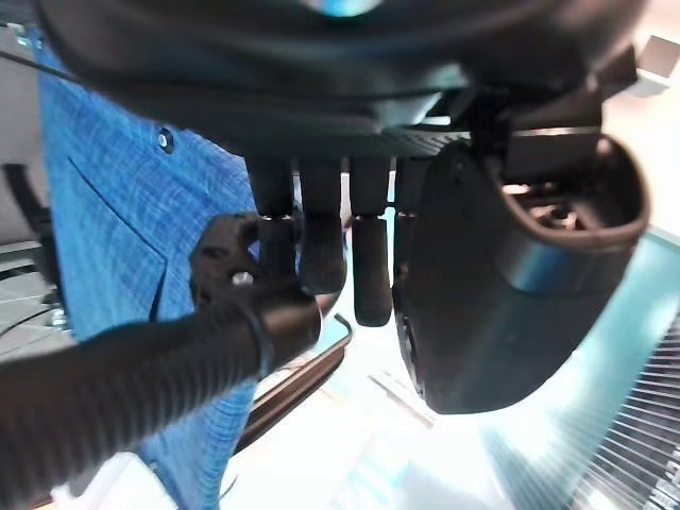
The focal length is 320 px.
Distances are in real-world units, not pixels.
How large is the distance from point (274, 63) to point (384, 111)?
0.059ft

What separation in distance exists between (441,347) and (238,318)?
0.188 feet

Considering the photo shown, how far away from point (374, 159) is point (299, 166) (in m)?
0.026

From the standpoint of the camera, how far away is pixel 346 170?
121 millimetres

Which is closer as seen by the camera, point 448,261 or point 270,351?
point 448,261

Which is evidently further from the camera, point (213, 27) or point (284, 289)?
point (284, 289)

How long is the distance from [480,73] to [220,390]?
9.1cm

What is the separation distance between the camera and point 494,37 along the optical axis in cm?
4.2

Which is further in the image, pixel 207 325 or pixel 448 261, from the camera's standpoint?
pixel 207 325

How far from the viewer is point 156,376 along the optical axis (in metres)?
0.071

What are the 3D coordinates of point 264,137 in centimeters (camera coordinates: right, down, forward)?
(-1.8, -2.5, 6.4)

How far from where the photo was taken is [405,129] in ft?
0.212

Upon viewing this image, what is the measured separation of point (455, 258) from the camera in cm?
6.3

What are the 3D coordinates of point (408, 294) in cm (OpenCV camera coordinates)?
(1.4, 0.8, 8.5)

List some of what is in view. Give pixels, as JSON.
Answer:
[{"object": "ribbed black grip", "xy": [137, 372]}]

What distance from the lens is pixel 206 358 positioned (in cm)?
8.2

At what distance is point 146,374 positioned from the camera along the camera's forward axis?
70 mm

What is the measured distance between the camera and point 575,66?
4.6 centimetres
